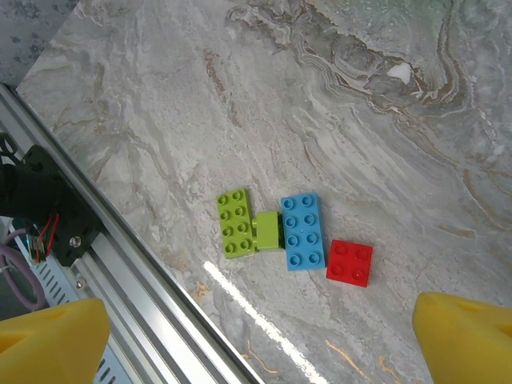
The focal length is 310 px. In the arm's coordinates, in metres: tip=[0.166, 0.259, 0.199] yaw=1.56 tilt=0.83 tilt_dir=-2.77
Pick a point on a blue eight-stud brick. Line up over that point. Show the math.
Blue eight-stud brick: at (303, 230)
Going straight down, the gripper lands at: (345, 299)
Offset right in the picture: about -0.027 m
Offset up in the picture: about 0.056 m
Picture right, in the arm's axes = (cos(yaw), sin(yaw)) = (cos(1.56), sin(1.56)) = (0.011, 1.000)
Picture up, in the arm's axes = (-sin(yaw), cos(yaw)) = (-1.000, 0.011)
Move = offset right * picture right + offset up * picture up = -0.027 * (0.011, 1.000) + 0.056 * (-1.000, 0.011) = (-0.056, -0.026) m
Target = tip + move = (0.166, 0.259) + (-0.056, -0.026) = (0.110, 0.233) m
Length of the move = sqrt((-0.056)^2 + (-0.026)^2) = 0.062 m
Lined up already (within 0.02 m)? 0.062 >= 0.02, so no
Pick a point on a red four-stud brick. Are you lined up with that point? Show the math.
Red four-stud brick: at (350, 262)
Going straight down, the gripper lands at: (345, 299)
Offset right in the picture: about 0.010 m
Offset up in the picture: about 0.028 m
Picture right, in the arm's axes = (cos(yaw), sin(yaw)) = (cos(1.56), sin(1.56)) = (0.011, 1.000)
Picture up, in the arm's axes = (-sin(yaw), cos(yaw)) = (-1.000, 0.011)
Move = offset right * picture right + offset up * picture up = 0.010 * (0.011, 1.000) + 0.028 * (-1.000, 0.011) = (-0.028, 0.010) m
Target = tip + move = (0.166, 0.259) + (-0.028, 0.010) = (0.138, 0.269) m
Length of the move = sqrt((-0.028)^2 + 0.010^2) = 0.030 m
Lined up (within 0.02 m)? 0.030 >= 0.02, so no
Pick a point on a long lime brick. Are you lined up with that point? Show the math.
Long lime brick: at (234, 223)
Going straight down, the gripper lands at: (345, 299)
Offset right in the picture: about -0.096 m
Offset up in the picture: about 0.071 m
Picture right, in the arm's axes = (cos(yaw), sin(yaw)) = (cos(1.56), sin(1.56)) = (0.011, 1.000)
Picture up, in the arm's axes = (-sin(yaw), cos(yaw)) = (-1.000, 0.011)
Move = offset right * picture right + offset up * picture up = -0.096 * (0.011, 1.000) + 0.071 * (-1.000, 0.011) = (-0.072, -0.095) m
Target = tip + move = (0.166, 0.259) + (-0.072, -0.095) = (0.094, 0.164) m
Length of the move = sqrt((-0.072)^2 + (-0.095)^2) = 0.119 m
Lined up (within 0.02 m)? 0.119 >= 0.02, so no
